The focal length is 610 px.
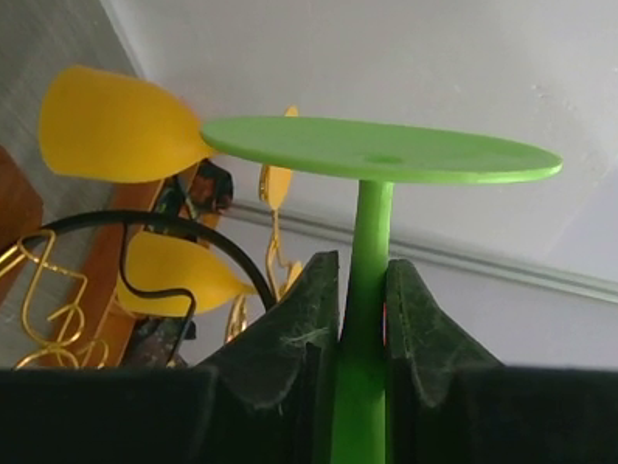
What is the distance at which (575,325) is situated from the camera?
976mm

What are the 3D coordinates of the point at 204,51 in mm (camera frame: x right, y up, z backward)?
(-120, 209, -707)

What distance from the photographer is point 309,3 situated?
0.588 metres

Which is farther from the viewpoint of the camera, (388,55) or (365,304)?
(388,55)

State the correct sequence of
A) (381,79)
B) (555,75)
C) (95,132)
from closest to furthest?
(95,132)
(555,75)
(381,79)

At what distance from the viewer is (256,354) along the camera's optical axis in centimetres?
8.6

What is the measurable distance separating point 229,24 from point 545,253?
1.961 feet

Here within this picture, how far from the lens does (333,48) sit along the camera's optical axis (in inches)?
25.14

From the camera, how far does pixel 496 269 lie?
3.263 ft

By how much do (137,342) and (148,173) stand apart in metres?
0.381

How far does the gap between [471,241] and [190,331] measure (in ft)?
1.483

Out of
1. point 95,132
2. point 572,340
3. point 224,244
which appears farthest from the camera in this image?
point 572,340

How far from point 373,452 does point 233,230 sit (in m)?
0.960

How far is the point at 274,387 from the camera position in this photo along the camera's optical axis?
0.071 m

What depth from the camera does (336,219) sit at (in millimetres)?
1030

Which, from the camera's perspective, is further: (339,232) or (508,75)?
(339,232)

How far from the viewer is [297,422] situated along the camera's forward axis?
0.067m

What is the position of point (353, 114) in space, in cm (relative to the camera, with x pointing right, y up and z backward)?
(5.5, 14.5, -73.7)

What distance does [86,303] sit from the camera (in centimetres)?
71.3

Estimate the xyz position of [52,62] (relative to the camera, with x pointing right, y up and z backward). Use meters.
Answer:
(-0.239, 0.159, -0.581)

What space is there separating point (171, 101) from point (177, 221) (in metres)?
0.134

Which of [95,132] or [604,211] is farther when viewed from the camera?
[604,211]

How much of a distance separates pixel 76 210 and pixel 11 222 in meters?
0.123
